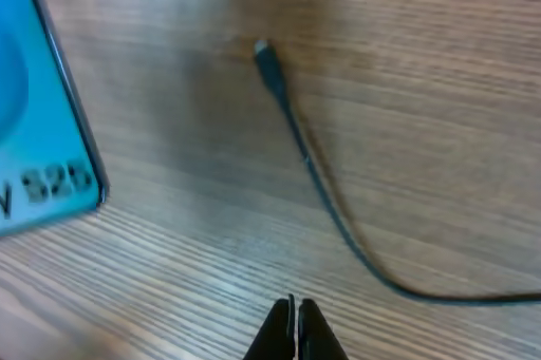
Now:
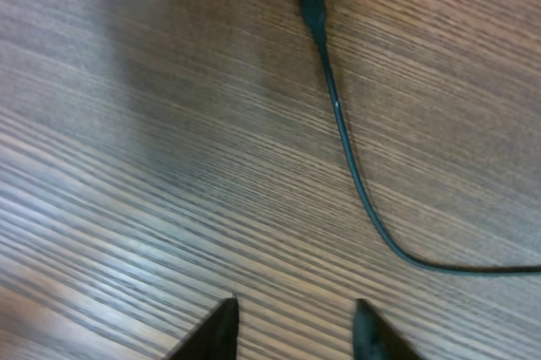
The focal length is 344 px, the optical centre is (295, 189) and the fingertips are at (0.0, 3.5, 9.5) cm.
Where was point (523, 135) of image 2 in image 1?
[499, 159]
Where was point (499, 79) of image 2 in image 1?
[461, 109]
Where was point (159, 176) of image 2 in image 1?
[205, 242]
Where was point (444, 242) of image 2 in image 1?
[436, 273]
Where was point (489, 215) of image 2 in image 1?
[479, 244]
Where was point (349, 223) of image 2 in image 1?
[342, 261]
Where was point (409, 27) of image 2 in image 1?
[362, 77]
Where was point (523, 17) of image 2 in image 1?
[474, 45]
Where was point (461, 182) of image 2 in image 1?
[442, 214]
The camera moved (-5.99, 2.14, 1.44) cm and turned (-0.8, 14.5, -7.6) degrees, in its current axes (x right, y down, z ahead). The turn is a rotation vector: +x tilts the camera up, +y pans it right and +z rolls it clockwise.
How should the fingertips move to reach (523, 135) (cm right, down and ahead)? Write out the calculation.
Match in image 1: (499, 159)
Lens distortion: small
With the camera's turn undone = (499, 159) rotated by (0.8, -14.5, 7.6) degrees = (397, 177)
Disparity in x = 397 - 523 = -126 px
Pixels from centre = 397 - 295 = 102 px
Depth = (focal length * move right - pixels from centre * move ahead) / disparity = (344 * (-5.99) - 102 * 1.44) / (-126) = (-2060.56 - 146.88) / (-126) = -2207.44 / (-126) = 17.5 cm
Right of the camera = (x - centre x) * depth / focal length = (523 - 295) * 17.5 / 344 = 11.6 cm
Down from the camera = (y - centre y) * depth / focal length = (135 - 189) * 17.5 / 344 = -2.7 cm
Offset = (right, down, depth) - fingertips = (11.6, -2.7, 17.5) - (0.0, 3.5, 9.5) = (11.6, -6.2, 8.0) cm
Between the fingers? no
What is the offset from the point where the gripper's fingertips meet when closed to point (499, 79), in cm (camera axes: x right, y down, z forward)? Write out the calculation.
Match in image 1: (461, 109)
Lens distortion: small
With the camera's turn undone = (461, 109) rotated by (0.8, -14.5, 7.6) degrees = (372, 126)
Disparity in x = 372 - 499 = -127 px
Pixels from centre = 372 - 295 = 77 px
Depth = (focal length * move right - pixels from centre * move ahead) / disparity = (344 * (-5.99) - 77 * 1.44) / (-127) = (-2060.56 - 110.88) / (-127) = -2171.44 / (-127) = 17.1 cm
Right of the camera = (x - centre x) * depth / focal length = (499 - 295) * 17.1 / 344 = 10.1 cm
Down from the camera = (y - centre y) * depth / focal length = (79 - 189) * 17.1 / 344 = -5.5 cm
Offset = (right, down, depth) - fingertips = (10.1, -5.5, 17.1) - (0.0, 3.5, 9.5) = (10.1, -9.0, 7.6) cm
Between the fingers? no
